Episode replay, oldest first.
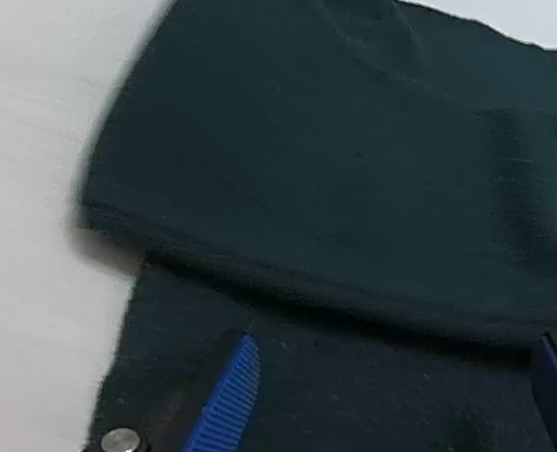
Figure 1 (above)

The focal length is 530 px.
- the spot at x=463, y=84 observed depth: 21.9 centimetres
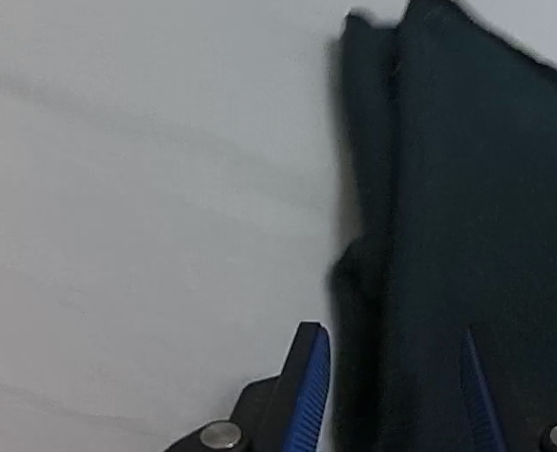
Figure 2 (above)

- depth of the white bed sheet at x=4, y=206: 15.3 centimetres
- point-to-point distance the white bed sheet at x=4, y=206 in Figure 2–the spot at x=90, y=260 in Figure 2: 3.5 centimetres
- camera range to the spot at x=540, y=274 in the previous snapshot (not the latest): 14.4 centimetres
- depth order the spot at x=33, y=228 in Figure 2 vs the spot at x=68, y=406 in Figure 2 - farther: the spot at x=33, y=228 in Figure 2
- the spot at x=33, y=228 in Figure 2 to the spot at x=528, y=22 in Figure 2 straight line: 35.0 centimetres
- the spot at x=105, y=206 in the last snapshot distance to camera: 16.4 centimetres
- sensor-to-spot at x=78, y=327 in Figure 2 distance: 14.0 centimetres
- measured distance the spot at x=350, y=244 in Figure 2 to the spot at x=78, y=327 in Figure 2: 9.1 centimetres
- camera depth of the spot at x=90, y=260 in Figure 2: 15.3 centimetres
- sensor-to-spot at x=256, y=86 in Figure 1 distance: 16.0 centimetres
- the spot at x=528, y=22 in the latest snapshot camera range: 33.3 centimetres
